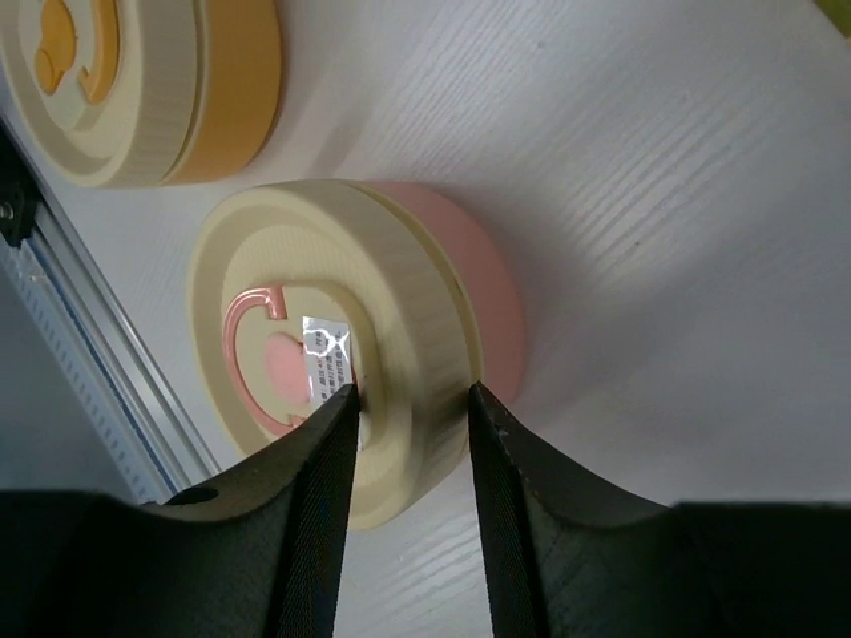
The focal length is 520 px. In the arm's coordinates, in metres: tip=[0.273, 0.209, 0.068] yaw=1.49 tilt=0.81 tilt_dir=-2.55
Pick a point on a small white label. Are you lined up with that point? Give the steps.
Small white label: pixel (326, 338)
Spot straight below the gripper: (412, 394)
Error right in the picture ≈ -0.021 m
Error up in the picture ≈ 0.015 m
Picture right, in the arm's axes = (cos(yaw), sin(yaw)) = (cos(1.49), sin(1.49)) = (0.081, 0.997)
Picture up, in the arm's axes = (-sin(yaw), cos(yaw)) = (-0.997, 0.081)
Move = error right × picture right + error up × picture up = -0.021 × (0.081, 0.997) + 0.015 × (-0.997, 0.081) = (-0.017, -0.020) m
Goal = tip + move = (0.273, 0.209) + (-0.017, -0.020) = (0.256, 0.189) m
Length of the move = √((-0.017)² + (-0.020)²) = 0.026 m
Lined up (within 0.02 m)? 0.026 ≥ 0.02, so no
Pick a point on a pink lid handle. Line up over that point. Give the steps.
Pink lid handle: pixel (255, 298)
Spot straight below the gripper: (412, 394)
Error right in the picture ≈ -0.054 m
Error up in the picture ≈ 0.022 m
Picture right, in the arm's axes = (cos(yaw), sin(yaw)) = (cos(1.49), sin(1.49)) = (0.081, 0.997)
Picture up, in the arm's axes = (-sin(yaw), cos(yaw)) = (-0.997, 0.081)
Move = error right × picture right + error up × picture up = -0.054 × (0.081, 0.997) + 0.022 × (-0.997, 0.081) = (-0.026, -0.052) m
Goal = tip + move = (0.273, 0.209) + (-0.026, -0.052) = (0.247, 0.157) m
Length of the move = √((-0.026)² + (-0.052)²) = 0.058 m
Already lined up (within 0.02 m)? 0.058 ≥ 0.02, so no
